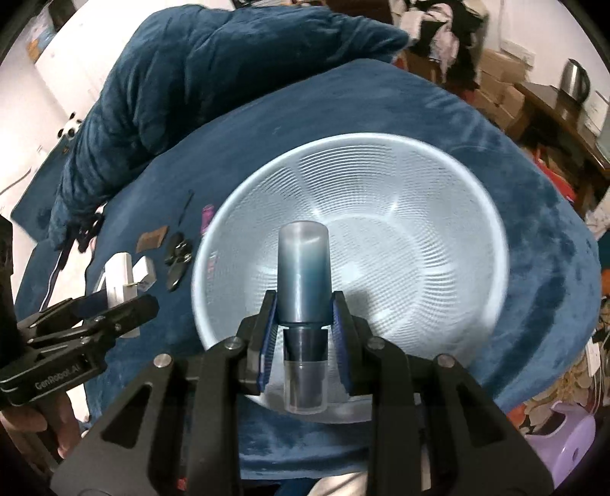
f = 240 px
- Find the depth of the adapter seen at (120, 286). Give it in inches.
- Approx. 5.4 in.
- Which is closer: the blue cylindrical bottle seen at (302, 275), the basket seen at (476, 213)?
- The blue cylindrical bottle.
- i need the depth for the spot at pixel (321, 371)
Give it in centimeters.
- Approx. 10.0 cm.
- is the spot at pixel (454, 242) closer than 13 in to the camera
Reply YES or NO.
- YES.
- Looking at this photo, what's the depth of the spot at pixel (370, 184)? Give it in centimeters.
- Approx. 25.7 cm.
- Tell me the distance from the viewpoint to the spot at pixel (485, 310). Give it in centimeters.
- Approx. 10.6 cm.
